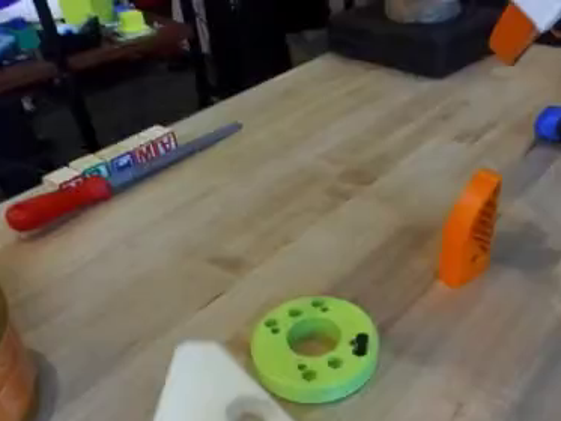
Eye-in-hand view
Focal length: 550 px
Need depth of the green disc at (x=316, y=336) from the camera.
Roughly 40.3 cm.
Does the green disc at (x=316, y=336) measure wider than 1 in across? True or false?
true
